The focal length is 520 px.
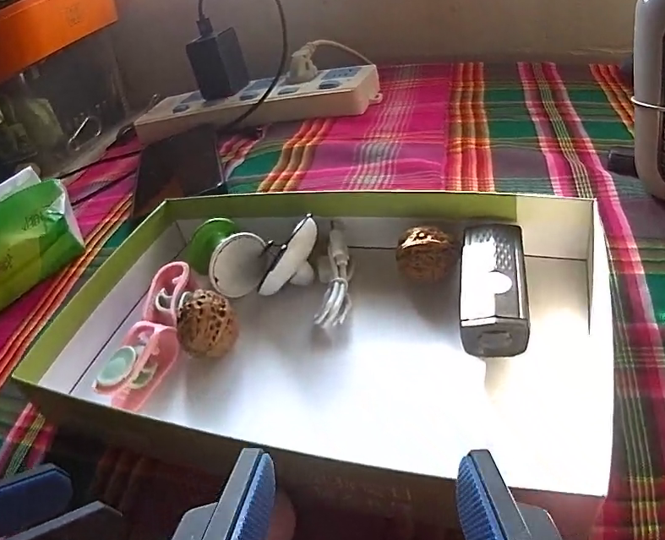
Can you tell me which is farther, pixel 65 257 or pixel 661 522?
pixel 65 257

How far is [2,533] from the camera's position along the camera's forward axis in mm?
133

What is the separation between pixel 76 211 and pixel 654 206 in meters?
0.45

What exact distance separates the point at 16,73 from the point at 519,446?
59.3 cm

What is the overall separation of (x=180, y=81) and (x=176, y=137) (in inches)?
8.81

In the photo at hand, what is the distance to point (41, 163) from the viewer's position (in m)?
0.56

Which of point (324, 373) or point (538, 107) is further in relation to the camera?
point (538, 107)

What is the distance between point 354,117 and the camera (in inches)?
17.36

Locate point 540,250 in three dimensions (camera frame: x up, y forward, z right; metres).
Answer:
(0.011, 0.238, 0.100)

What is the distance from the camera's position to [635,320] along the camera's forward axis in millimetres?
200

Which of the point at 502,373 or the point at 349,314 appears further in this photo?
the point at 349,314

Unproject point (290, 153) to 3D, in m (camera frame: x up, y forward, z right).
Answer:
(0.091, 0.398, -0.033)

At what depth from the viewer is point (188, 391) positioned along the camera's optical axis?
0.22 metres

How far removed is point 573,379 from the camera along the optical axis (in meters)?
0.18

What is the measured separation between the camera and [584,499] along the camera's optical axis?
114mm

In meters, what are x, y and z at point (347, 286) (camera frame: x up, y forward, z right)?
(-0.008, 0.246, 0.007)

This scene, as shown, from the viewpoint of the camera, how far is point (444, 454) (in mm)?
171

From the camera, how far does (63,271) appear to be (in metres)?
0.35

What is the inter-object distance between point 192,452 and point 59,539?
0.207 ft

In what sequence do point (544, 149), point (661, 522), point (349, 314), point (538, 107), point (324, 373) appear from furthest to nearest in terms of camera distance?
point (538, 107)
point (544, 149)
point (349, 314)
point (324, 373)
point (661, 522)

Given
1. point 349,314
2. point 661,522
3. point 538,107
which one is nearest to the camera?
point 661,522

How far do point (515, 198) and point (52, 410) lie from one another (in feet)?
0.76

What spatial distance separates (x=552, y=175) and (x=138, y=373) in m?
0.26
